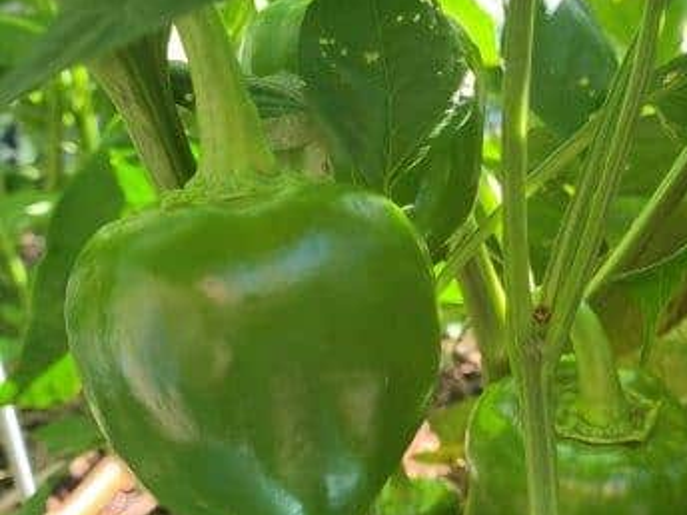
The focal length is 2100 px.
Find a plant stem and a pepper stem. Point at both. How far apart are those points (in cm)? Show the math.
Plant stem: at (602, 180), depth ≈ 43.1 cm
Pepper stem: at (222, 104), depth ≈ 40.6 cm
Offset in the image plane ≈ 7.6 cm
Depth offset = 43.1 - 40.6 = 2.5 cm
Distance = √(offset in the image plane² + depth offset²) = √(7.6² + 2.5²) = 8.0 cm
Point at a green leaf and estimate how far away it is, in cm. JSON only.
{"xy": [396, 92], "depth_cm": 44.7}
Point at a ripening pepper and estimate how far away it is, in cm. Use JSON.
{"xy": [258, 354], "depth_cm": 39.3}
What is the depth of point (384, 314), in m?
0.40
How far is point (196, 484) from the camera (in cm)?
40.9
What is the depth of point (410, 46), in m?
0.45
